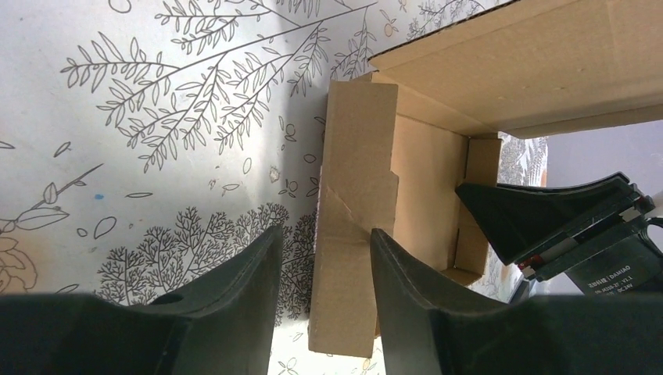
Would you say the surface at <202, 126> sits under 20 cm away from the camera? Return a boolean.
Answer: true
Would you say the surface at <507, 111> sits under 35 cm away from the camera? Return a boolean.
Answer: true
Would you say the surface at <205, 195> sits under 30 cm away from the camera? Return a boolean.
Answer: true
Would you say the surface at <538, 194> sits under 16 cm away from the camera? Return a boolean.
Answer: false
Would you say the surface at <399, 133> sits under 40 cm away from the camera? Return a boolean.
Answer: true
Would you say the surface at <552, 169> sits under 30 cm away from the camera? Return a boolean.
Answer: false
